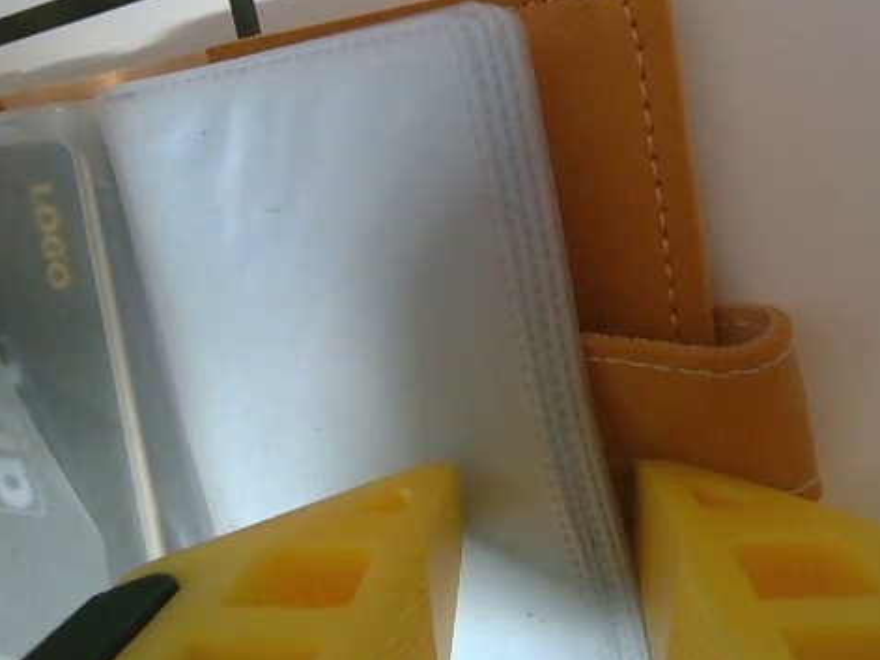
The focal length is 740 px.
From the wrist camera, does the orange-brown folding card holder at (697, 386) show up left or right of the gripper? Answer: right
